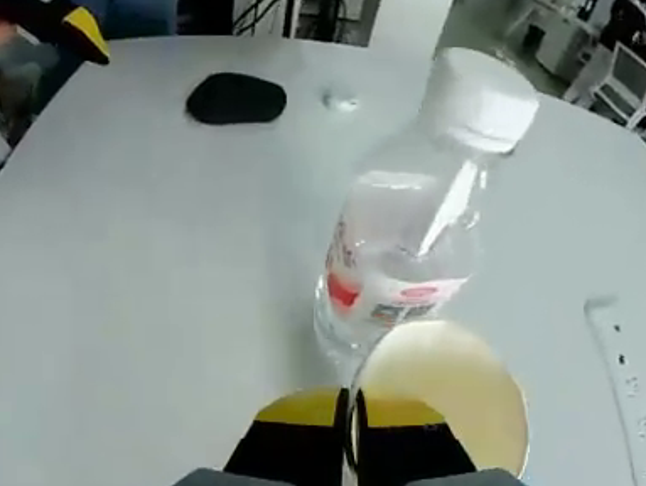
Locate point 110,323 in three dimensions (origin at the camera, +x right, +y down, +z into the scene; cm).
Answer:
(-13.4, 5.1, 19.2)

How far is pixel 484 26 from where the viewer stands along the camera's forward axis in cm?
352.4

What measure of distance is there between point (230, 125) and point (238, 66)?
13.3cm

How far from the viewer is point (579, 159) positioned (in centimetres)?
42.2

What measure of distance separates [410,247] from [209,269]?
158 millimetres

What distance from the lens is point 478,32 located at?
10.567 feet

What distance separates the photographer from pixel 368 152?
32.7 centimetres

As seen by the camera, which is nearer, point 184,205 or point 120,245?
point 120,245

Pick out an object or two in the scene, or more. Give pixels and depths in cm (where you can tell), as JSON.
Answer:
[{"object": "white power strip", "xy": [626, 400]}, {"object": "bottle", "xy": [424, 223], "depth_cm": 10.5}, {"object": "small cap", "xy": [343, 102], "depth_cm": 36.0}]

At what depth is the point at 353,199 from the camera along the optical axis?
0.417 feet

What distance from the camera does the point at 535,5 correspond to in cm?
306.3

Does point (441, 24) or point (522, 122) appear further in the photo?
point (441, 24)

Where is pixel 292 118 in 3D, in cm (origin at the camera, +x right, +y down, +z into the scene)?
(-3.1, -12.4, 34.3)

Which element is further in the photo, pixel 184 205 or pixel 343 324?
pixel 184 205

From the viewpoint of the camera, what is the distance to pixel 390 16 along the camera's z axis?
1.548 m

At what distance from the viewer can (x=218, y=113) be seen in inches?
12.26

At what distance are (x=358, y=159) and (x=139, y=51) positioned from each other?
0.367m

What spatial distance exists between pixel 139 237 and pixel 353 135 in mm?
220
